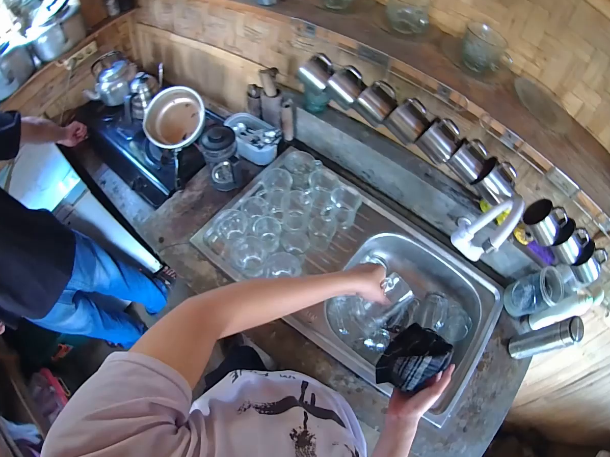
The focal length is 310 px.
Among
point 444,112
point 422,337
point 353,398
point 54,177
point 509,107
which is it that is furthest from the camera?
point 54,177

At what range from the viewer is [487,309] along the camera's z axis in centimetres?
70.5

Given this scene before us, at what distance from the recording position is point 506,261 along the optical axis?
2.307 ft

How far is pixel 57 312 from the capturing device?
701mm

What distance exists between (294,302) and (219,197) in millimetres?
467

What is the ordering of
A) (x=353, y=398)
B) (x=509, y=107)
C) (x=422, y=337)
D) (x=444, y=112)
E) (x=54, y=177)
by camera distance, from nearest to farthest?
(x=509, y=107), (x=422, y=337), (x=353, y=398), (x=444, y=112), (x=54, y=177)

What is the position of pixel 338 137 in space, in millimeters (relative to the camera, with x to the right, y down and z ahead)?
(92, -246, 823)

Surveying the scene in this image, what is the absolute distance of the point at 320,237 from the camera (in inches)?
29.83

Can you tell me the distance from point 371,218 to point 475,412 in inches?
23.28

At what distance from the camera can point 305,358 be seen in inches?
25.15

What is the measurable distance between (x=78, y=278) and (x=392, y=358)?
2.801 ft

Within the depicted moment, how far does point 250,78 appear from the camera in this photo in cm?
93.0

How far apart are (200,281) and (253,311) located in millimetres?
330

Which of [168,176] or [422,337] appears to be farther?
[168,176]

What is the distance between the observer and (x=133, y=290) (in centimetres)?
114.2

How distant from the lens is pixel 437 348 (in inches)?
20.46

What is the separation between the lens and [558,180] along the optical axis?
1.258ft

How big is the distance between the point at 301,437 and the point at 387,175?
657mm

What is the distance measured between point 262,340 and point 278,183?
1.350 ft

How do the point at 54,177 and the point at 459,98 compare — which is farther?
the point at 54,177

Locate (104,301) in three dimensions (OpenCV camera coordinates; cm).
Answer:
(-85.0, 32.1, 111.6)

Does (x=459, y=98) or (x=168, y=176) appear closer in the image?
(x=459, y=98)

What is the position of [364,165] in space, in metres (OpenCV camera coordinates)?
(0.161, -0.171, 0.828)
